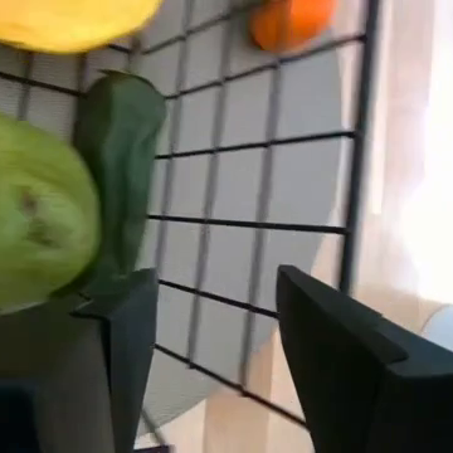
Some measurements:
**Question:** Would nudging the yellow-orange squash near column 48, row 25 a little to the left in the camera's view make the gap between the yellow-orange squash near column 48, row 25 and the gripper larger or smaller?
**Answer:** larger

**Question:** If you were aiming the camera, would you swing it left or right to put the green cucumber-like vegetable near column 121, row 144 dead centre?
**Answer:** left

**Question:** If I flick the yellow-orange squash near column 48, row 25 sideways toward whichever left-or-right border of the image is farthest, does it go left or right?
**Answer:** right

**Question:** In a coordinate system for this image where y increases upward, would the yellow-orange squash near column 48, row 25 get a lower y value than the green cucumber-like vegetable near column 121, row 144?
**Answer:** no

